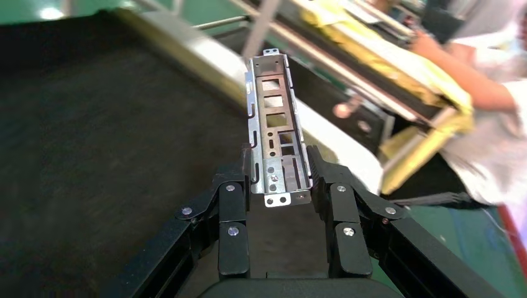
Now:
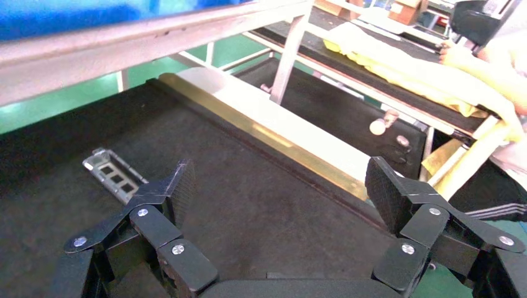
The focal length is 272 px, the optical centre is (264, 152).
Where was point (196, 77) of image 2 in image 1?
[161, 20]
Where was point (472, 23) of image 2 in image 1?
[438, 21]
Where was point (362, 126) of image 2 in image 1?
[326, 107]
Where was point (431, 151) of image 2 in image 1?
[389, 137]
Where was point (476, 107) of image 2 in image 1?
[439, 96]
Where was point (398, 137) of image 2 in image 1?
[359, 122]
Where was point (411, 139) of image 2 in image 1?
[370, 125]
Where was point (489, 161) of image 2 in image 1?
[438, 151]
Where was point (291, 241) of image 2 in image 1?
[255, 202]
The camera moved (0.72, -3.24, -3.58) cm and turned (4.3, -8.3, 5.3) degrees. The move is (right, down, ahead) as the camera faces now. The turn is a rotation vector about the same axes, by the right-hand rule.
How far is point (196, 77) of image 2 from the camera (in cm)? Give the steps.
Same point in image 1: (161, 20)
Lens distortion: small
Corrected for the turn = (161, 20) rotated by (-4.3, 8.3, -5.3) degrees = (197, 57)
Disparity in y = 57 - 77 = -20 px
Pixels from centre = 57 - 152 = -95 px
Depth = (focal length × move down - pixels from centre × move ahead) / disparity = (272 × (-3.24) - (-95) × (-3.58)) / (-20) = (-881.28 - 340.1) / (-20) = -1221.38 / (-20) = 61.1 cm
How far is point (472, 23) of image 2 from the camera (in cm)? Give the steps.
Same point in image 1: (438, 21)
Lens distortion: small
Corrected for the turn = (438, 21) rotated by (-4.3, 8.3, -5.3) degrees = (478, 15)
Disparity in y = 15 - 23 = -8 px, too small to triangulate
Estimated depth ≈ 149.3 cm
